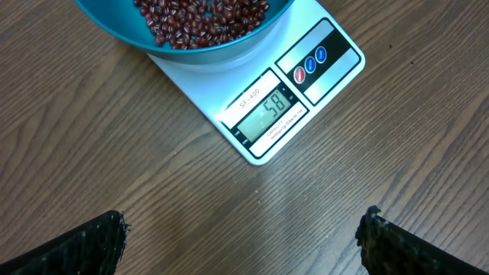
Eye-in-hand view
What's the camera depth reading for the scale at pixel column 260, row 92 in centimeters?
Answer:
22.7 cm
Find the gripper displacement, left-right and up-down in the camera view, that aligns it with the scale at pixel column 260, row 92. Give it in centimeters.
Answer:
right: 1.4 cm, up: 1.0 cm
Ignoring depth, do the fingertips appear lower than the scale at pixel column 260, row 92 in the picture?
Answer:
yes
